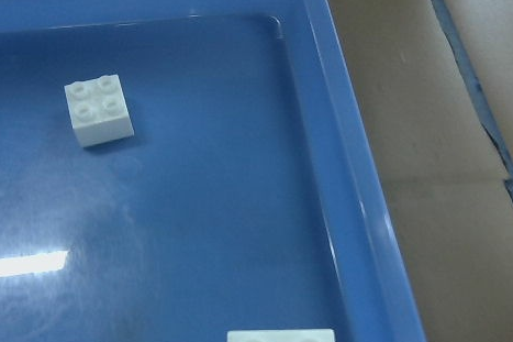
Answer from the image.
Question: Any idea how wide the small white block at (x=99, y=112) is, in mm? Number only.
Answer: 31

